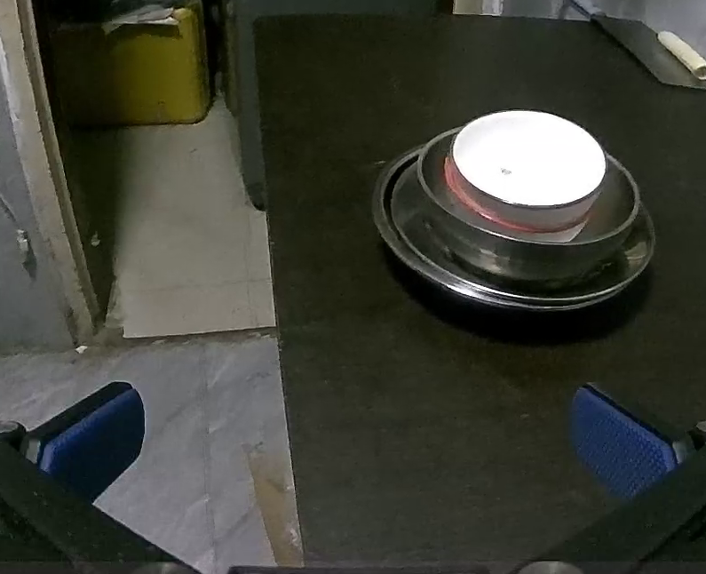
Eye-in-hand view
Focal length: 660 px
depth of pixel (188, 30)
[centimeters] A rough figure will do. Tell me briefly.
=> Measured from the camera, pixel (188, 30) is 173 centimeters away.
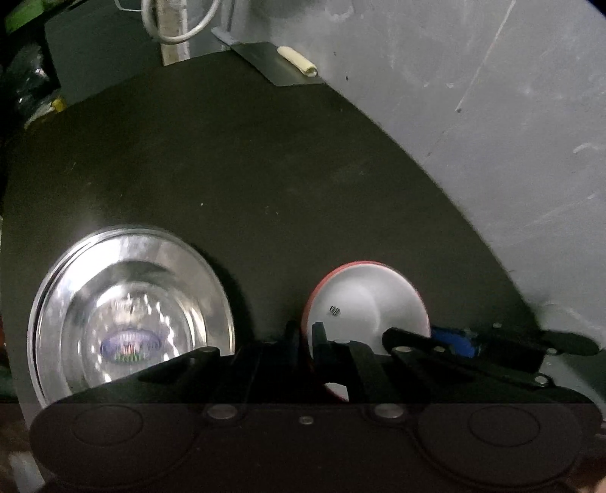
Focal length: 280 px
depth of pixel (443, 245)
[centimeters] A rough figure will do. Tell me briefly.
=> Measured from the camera, pixel (443, 245) is 26 centimeters away.
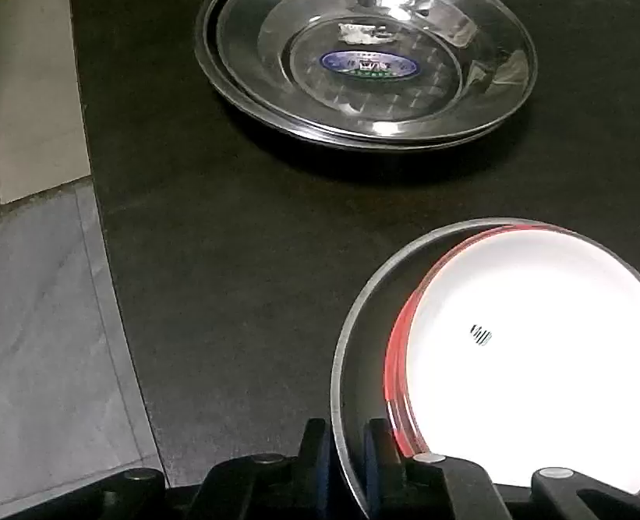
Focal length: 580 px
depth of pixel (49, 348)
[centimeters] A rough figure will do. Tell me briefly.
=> Measured from the camera, pixel (49, 348) is 98 centimeters away.
